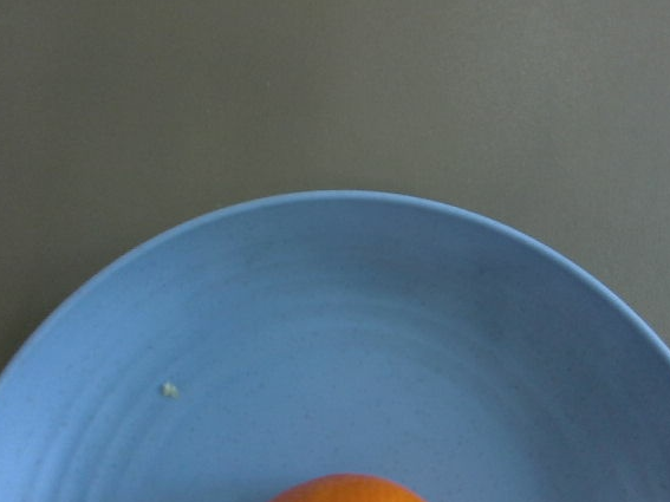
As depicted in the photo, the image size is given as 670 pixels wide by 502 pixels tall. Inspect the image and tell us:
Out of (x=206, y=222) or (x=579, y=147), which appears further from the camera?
(x=579, y=147)

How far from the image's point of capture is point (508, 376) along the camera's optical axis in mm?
179

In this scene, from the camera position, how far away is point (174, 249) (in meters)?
0.167

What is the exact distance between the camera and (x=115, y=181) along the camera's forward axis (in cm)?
20.1

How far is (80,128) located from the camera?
20.6 centimetres

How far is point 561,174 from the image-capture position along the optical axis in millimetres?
199

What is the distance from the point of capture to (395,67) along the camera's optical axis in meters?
0.208

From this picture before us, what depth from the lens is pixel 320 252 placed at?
0.178 metres

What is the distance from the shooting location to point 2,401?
6.26 inches

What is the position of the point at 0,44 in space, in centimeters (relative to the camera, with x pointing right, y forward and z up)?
(-13.3, 21.3, 8.2)

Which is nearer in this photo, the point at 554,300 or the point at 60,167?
the point at 554,300

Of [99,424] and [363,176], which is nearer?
[99,424]

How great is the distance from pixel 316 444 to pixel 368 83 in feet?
0.431

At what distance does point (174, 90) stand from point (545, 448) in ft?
0.597

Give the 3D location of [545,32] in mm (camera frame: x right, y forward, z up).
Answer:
(81, 209, 84)

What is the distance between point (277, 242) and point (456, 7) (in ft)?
0.391

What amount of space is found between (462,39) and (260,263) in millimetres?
117

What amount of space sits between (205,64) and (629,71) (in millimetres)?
161

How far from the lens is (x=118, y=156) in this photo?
20.3cm

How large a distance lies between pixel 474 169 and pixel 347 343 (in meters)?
0.078

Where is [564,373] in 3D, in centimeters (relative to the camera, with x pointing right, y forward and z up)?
(7.3, 17.5, -3.9)
